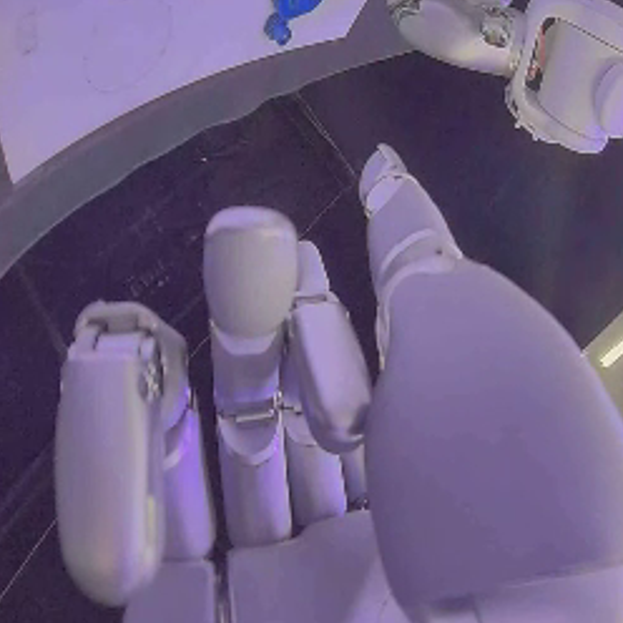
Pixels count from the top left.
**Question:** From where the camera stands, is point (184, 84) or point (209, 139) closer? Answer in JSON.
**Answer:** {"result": "point (184, 84)"}

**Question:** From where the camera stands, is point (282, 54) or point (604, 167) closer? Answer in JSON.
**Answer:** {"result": "point (282, 54)"}

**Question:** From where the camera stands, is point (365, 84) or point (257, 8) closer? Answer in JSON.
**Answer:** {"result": "point (257, 8)"}

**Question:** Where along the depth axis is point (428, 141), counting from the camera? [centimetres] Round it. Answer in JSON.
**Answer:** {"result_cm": 94}

